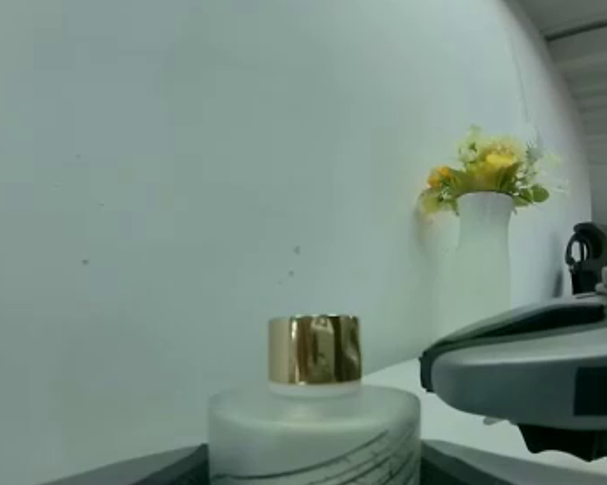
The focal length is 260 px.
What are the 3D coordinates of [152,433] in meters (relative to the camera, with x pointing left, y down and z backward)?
(0.153, 0.175, -0.193)

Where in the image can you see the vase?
[481, 269]

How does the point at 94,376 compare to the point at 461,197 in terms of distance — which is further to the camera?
the point at 461,197

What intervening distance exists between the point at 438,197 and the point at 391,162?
0.268 feet

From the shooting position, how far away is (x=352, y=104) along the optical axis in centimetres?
34.8

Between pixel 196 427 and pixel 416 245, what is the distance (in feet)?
1.228

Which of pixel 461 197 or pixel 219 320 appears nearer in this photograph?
pixel 219 320

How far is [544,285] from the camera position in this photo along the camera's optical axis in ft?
2.325

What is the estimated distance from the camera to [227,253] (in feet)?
0.841

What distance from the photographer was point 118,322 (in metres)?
0.202

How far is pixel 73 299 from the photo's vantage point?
0.611 feet

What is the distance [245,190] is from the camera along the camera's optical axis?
0.271 meters

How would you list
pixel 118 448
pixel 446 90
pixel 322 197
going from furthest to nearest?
pixel 446 90, pixel 322 197, pixel 118 448

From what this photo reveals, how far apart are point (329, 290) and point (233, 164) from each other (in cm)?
17.2

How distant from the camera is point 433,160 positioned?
1.374 ft

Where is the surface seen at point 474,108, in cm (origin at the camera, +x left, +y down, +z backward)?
(-35.3, -30.9, -51.1)

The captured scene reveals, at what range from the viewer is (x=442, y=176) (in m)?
0.349

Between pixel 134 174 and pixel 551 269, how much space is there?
1176 millimetres
